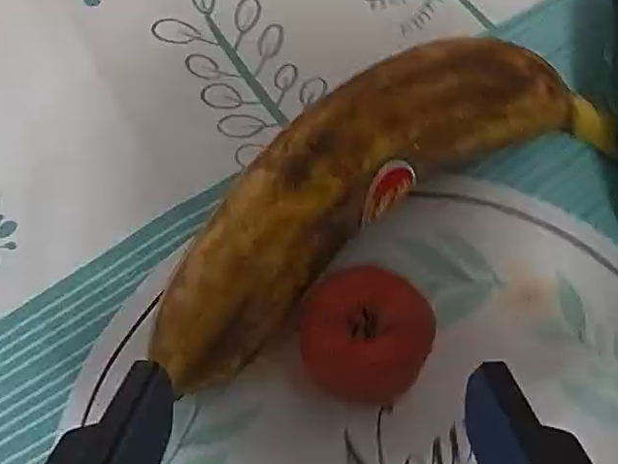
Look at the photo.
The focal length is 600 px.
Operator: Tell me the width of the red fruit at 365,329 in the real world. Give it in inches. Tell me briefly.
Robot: Measured across, the red fruit at 365,329 comes to 1.3 inches.
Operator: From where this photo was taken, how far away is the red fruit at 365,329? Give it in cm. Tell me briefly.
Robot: The red fruit at 365,329 has a depth from the camera of 13.6 centimetres.
